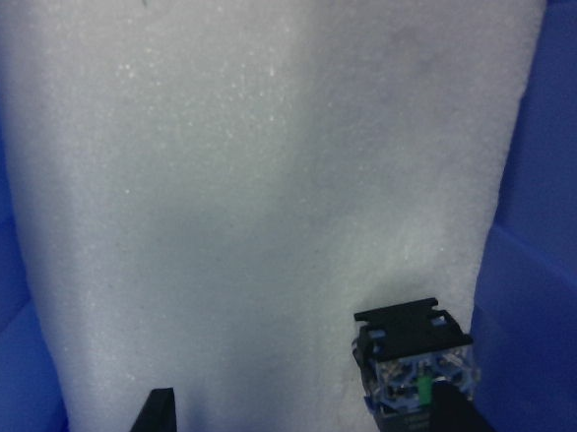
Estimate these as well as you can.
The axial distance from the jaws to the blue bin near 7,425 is 0.9 centimetres.
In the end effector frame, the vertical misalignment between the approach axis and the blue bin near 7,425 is 1.4 centimetres down.
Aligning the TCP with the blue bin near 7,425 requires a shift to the left.
